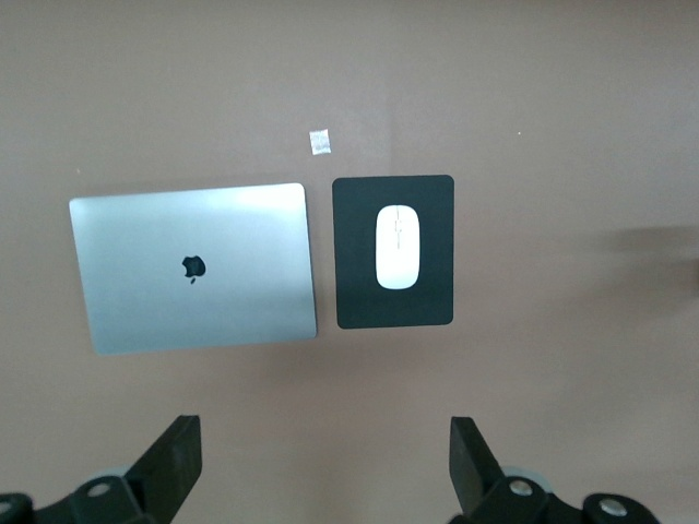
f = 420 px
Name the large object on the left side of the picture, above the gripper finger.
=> A closed Apple laptop
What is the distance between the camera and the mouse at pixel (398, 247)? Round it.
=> 0.58 m
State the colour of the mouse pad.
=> The mouse pad is black.
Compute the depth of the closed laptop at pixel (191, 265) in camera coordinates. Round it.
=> 0.56 m
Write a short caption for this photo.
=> Desk items viewed from a gripper camera
